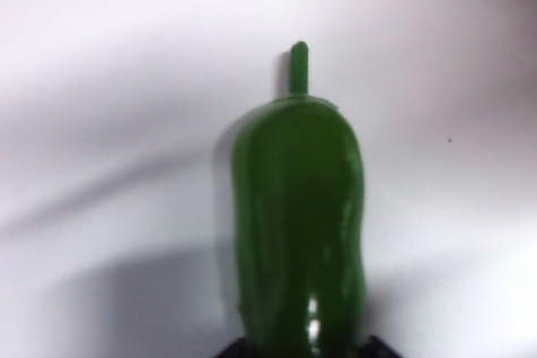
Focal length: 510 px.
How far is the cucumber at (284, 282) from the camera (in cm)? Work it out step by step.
True size ≈ 3.1 cm
Edge pixels: (237, 284), (363, 280)
Size in pixels = √((363 - 237)² + (284 - 280)²) = 126 px
Depth = focal length · true size / size in pixels = 510 · 3.1 / 126 = 12.5 cm
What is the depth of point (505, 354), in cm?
14.7
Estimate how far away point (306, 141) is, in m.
0.119
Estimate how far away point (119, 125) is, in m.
0.147
